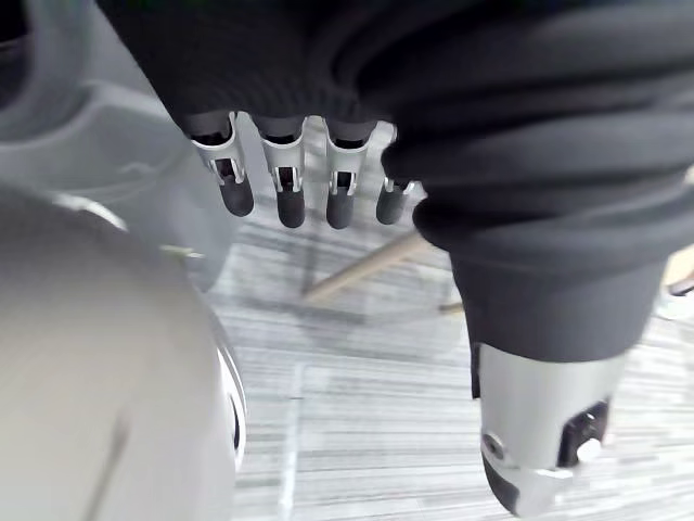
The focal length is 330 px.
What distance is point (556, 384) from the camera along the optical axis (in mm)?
61

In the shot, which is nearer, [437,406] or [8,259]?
[8,259]

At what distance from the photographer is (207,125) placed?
0.350 ft

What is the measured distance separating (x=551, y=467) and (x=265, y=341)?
565 millimetres

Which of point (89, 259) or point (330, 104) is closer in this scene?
point (330, 104)

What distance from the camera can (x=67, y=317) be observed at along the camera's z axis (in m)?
0.101

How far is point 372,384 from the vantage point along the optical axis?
2.163 ft

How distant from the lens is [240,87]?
3.21 inches

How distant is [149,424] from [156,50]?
108 millimetres

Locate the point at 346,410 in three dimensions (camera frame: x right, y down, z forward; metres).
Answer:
(-0.019, 0.267, 0.626)

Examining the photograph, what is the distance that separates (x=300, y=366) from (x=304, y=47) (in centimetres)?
59.3

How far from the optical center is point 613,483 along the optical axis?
90.1cm

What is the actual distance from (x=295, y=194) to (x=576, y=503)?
3.569ft

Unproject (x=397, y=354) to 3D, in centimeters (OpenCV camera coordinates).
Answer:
(8.7, 17.8, 69.8)

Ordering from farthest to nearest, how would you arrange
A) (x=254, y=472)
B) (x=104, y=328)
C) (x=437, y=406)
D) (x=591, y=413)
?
(x=437, y=406) → (x=254, y=472) → (x=104, y=328) → (x=591, y=413)

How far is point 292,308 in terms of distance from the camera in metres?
0.622

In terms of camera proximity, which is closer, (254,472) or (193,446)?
(193,446)

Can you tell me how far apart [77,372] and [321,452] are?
1.894ft

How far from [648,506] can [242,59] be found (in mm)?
1453

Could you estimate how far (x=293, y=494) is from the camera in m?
0.556

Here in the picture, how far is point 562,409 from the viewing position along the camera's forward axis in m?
0.062

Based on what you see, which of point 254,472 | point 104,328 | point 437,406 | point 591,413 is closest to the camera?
point 591,413

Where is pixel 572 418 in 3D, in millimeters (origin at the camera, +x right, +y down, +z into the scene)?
(41, 28, 62)
